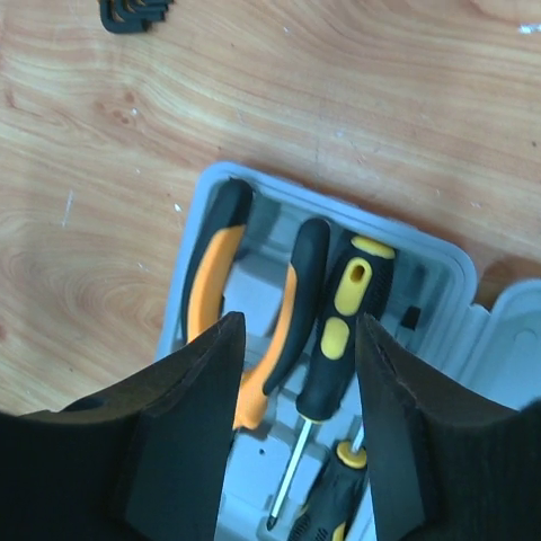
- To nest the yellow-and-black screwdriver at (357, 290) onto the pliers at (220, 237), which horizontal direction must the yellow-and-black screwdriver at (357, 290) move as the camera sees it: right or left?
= left
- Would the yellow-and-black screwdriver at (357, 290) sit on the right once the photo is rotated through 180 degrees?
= no
